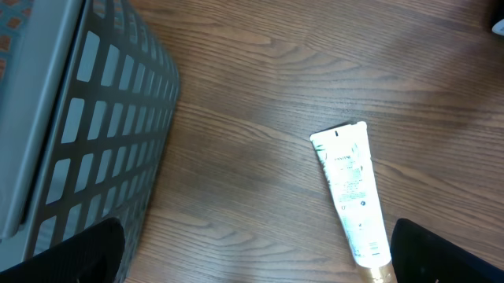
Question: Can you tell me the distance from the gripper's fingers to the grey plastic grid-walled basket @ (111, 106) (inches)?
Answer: 5.5 in, roughly.

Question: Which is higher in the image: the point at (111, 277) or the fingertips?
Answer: In the image, the fingertips appear higher than the point at (111, 277).

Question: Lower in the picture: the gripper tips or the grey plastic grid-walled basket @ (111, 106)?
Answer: In the picture, the gripper tips appear lower than the grey plastic grid-walled basket @ (111, 106).

